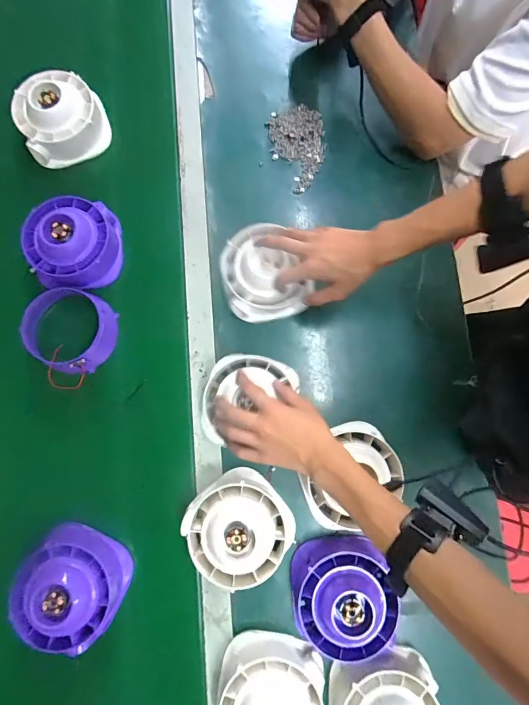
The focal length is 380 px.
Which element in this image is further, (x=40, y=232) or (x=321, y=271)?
(x=40, y=232)

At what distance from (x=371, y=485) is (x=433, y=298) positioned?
30.7 cm

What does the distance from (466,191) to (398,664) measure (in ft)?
1.862

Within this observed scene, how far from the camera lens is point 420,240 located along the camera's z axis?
41.0 centimetres

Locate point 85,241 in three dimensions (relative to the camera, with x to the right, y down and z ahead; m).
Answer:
(-0.267, -0.166, 0.561)

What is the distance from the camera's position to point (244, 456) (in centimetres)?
47.2

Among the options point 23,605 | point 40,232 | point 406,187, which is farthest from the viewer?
point 406,187

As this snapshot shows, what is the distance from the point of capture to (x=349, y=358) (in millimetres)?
575

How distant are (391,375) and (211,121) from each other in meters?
0.519

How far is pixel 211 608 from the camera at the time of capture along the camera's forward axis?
1.708 ft

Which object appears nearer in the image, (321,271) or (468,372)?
(321,271)

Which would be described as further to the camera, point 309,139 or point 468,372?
point 309,139

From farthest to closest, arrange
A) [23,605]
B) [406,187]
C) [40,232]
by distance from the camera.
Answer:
[406,187] > [40,232] > [23,605]

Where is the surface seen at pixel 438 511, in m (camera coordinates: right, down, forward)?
(0.176, 0.161, 0.379)

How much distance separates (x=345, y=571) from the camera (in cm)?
48.4

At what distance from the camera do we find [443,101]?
0.541m

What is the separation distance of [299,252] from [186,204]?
0.239 m

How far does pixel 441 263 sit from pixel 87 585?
2.166 ft

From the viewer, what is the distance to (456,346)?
1.811 feet

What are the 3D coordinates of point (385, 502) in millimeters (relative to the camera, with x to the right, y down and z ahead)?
(122, 152, 380)

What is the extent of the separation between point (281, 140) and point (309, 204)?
4.66 inches

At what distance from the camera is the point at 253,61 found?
26.43 inches

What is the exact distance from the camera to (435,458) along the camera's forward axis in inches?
20.95
